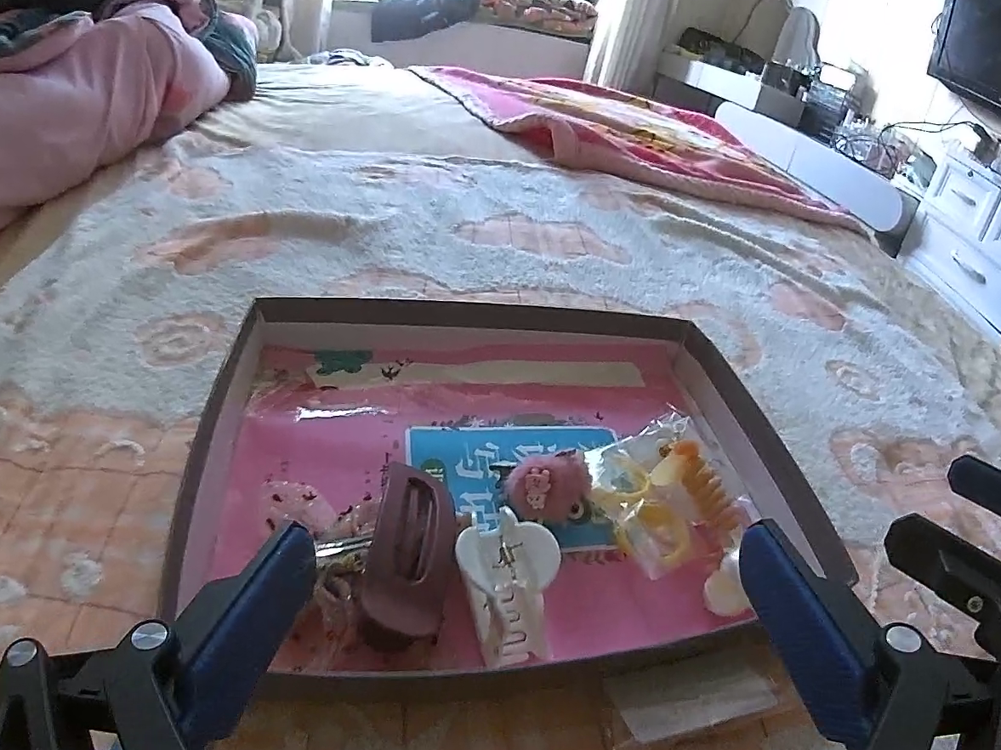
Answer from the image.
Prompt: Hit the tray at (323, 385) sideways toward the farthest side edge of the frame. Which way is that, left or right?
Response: Right.

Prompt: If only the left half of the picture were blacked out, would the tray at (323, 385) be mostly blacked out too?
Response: Yes.

